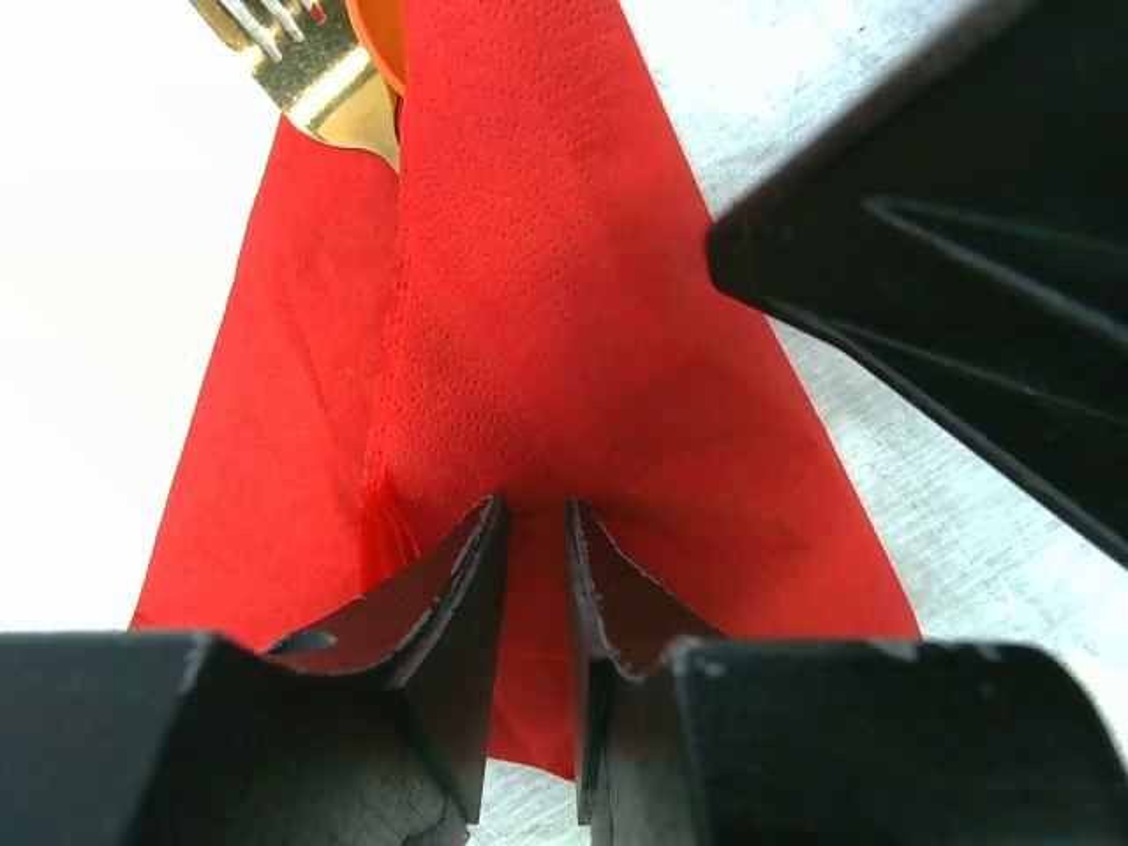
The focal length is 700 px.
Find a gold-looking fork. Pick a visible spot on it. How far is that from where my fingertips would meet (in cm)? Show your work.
Where the fingertips would meet: pixel (537, 510), depth ≈ 14.9 cm
Gold-looking fork: pixel (300, 44), depth ≈ 13.0 cm
Forward = object depth − fingertip depth = 13.0 − 14.9 = -1.9 cm
Right of the fingertips ≈ -4.4 cm
Down from the fingertips ≈ -9.0 cm
Straight-line distance = √(forward² + right² + down²) = √((-1.9)² + (-4.4)² + (-9.0)²) = 10.2 cm
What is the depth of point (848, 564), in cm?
14.9
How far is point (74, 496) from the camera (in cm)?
15.0
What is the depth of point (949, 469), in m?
0.15
